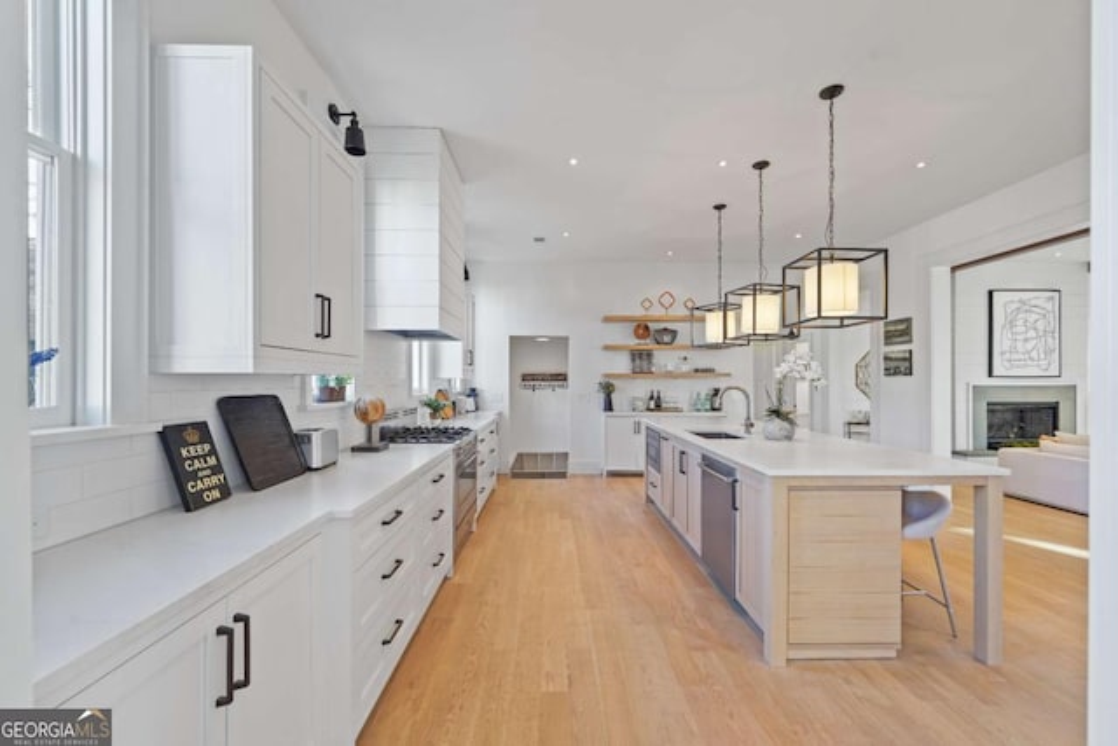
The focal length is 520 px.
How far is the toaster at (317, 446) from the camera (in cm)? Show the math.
Edge pixels: (294, 433), (338, 433)
Actual size ≈ 20.0 cm
Size in the image = 338 - 294 = 44 px
Depth = focal length * actual size / size in the image = 520 * 20.0 / 44 = 236.4 cm
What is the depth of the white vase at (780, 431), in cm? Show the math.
Edge pixels: (761, 428), (795, 431)
Actual size ≈ 23.2 cm
Size in the image = sqrt((795 - 761)^2 + (431 - 428)^2) = 34 px
Depth = focal length * actual size / size in the image = 520 * 23.2 / 34 = 354.8 cm
